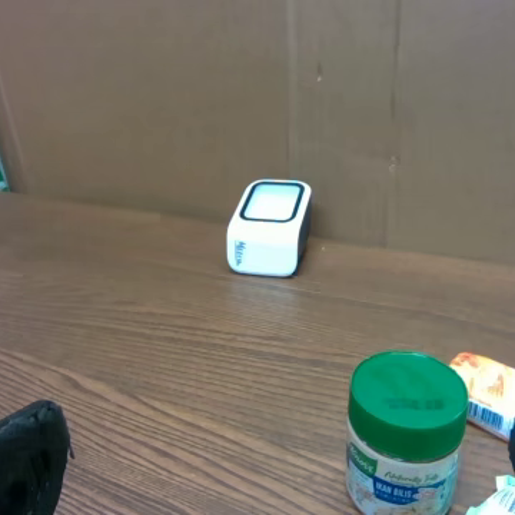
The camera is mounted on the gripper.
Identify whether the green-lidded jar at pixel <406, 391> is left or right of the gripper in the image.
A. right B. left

A

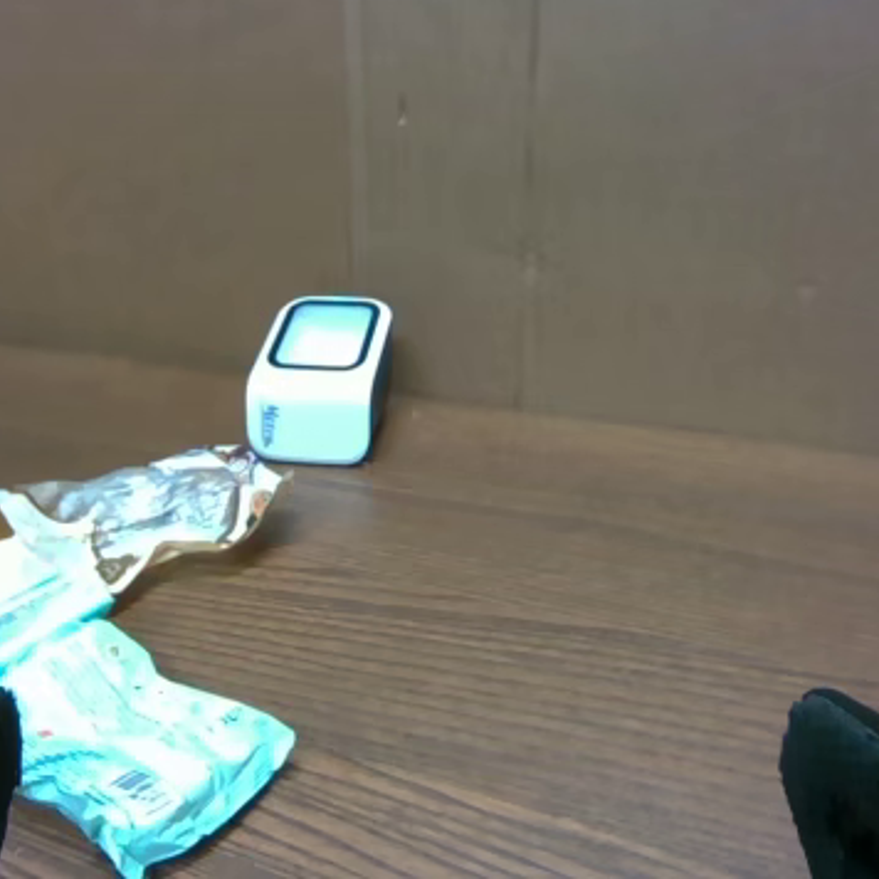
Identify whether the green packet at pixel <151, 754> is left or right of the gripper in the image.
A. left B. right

A

